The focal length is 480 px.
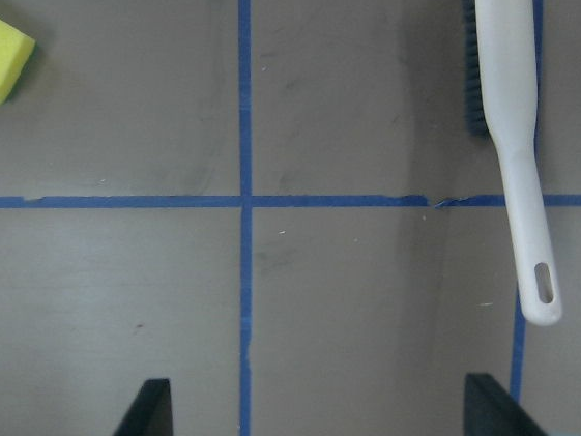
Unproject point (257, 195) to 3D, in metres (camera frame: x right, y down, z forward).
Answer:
(-0.028, -0.019, 0.404)

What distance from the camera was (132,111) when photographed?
0.39 meters

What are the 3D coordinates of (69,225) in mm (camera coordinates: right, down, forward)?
(-189, 6, 407)

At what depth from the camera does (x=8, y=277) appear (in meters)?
0.41

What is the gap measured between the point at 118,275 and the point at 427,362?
280 millimetres

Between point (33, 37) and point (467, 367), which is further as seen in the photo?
point (467, 367)

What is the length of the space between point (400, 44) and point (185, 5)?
6.93 inches

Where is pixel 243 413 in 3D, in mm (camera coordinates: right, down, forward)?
(-42, 175, 432)

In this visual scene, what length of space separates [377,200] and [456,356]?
6.13 inches

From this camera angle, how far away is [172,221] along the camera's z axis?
1.335ft

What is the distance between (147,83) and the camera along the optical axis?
391 mm

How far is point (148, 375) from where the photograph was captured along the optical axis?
1.399ft

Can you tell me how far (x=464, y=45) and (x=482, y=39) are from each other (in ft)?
0.15

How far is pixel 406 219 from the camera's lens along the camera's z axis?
408 millimetres

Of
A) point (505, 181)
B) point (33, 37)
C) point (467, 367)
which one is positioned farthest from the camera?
point (467, 367)

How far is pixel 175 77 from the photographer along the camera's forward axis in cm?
39.0

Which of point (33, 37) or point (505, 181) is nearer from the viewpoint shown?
point (505, 181)

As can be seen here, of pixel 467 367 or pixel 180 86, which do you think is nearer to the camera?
pixel 180 86

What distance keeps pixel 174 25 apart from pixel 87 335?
276mm

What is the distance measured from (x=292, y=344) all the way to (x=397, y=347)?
9.2 cm

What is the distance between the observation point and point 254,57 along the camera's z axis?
38.8 cm

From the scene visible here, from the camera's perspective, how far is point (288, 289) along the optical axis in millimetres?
416

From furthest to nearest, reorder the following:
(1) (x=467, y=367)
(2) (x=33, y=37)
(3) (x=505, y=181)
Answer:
1. (1) (x=467, y=367)
2. (2) (x=33, y=37)
3. (3) (x=505, y=181)
